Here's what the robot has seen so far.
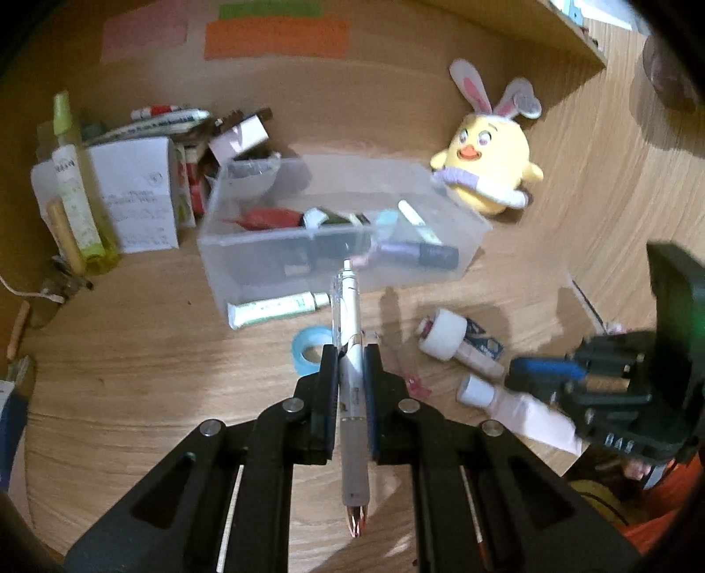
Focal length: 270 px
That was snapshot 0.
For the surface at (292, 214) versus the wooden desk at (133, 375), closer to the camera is the wooden desk at (133, 375).
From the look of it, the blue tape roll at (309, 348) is 201 millimeters from the camera.
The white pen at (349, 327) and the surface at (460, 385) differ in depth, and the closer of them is the white pen at (349, 327).
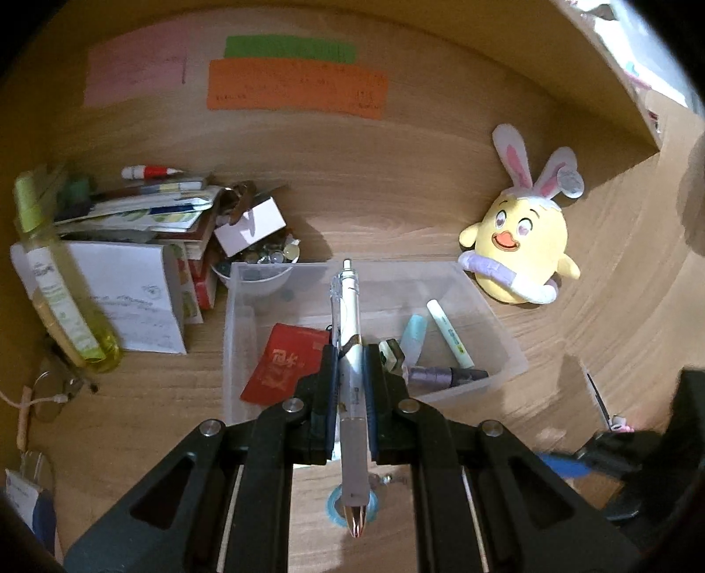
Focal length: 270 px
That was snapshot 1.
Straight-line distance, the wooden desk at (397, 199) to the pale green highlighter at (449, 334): 201 millimeters.
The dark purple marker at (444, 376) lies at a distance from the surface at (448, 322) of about 89 millimeters.
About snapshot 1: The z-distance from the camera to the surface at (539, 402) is 258 millimeters.
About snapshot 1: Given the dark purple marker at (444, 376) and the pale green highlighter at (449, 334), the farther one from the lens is the pale green highlighter.
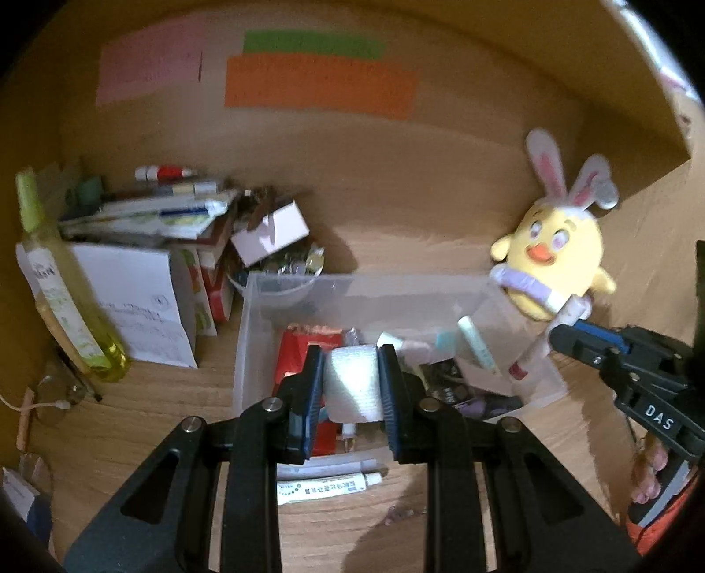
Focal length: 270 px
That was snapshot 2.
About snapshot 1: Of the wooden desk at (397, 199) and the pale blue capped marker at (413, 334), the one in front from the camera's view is the pale blue capped marker.
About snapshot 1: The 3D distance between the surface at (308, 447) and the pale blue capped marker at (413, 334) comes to 245 millimeters.
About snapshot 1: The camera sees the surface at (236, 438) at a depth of 68 millimeters.
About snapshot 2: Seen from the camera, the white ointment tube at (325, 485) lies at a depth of 157 millimeters.
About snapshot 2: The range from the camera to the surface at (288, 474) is 160 millimeters.
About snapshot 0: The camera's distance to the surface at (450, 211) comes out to 293 millimeters.
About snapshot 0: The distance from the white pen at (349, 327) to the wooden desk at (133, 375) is 181 millimeters.
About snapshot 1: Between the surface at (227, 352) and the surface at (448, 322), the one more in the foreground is the surface at (227, 352).
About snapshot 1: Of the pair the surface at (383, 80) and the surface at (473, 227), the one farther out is the surface at (473, 227).
